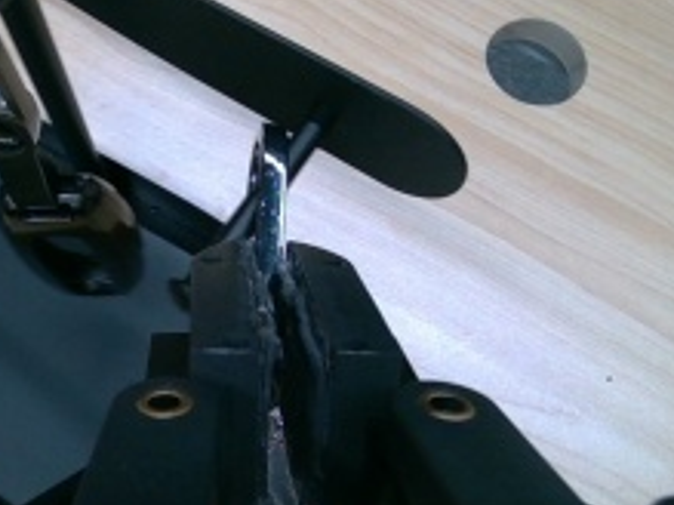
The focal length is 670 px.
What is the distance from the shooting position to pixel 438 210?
0.327 m

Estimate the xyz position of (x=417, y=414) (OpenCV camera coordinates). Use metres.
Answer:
(0.008, 0.017, 0.074)

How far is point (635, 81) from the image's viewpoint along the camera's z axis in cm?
36.6

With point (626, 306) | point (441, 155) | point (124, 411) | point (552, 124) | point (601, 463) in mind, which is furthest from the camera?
point (552, 124)

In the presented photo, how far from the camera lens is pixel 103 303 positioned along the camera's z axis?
28.3 cm

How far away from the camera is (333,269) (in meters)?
0.098

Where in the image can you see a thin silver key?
(266,201)

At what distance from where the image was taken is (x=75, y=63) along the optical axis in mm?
320

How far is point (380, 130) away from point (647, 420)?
0.254m

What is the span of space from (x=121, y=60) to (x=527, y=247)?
0.215 metres

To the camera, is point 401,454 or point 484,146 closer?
point 401,454

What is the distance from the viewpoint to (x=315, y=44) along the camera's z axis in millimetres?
344

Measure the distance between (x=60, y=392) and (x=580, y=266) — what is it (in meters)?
0.240

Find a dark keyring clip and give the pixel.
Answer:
(7, 140)

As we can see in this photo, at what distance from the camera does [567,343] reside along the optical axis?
31.8 centimetres

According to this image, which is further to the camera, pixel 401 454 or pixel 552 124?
pixel 552 124

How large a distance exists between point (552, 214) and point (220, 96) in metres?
0.167

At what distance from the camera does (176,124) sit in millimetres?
319

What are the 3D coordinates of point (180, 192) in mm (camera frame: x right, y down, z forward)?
(-74, -28, 309)
